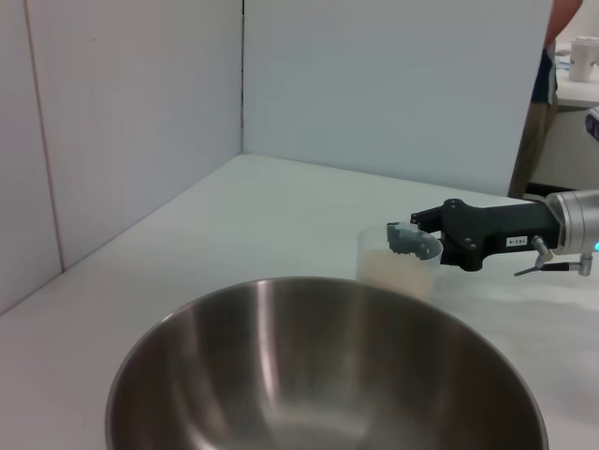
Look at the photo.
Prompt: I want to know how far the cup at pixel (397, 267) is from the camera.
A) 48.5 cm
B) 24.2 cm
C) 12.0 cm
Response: A

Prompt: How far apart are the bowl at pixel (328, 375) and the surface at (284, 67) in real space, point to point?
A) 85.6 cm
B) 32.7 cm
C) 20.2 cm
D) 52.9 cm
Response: D

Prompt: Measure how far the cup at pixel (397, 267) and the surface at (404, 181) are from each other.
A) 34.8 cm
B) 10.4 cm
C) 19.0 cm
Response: A

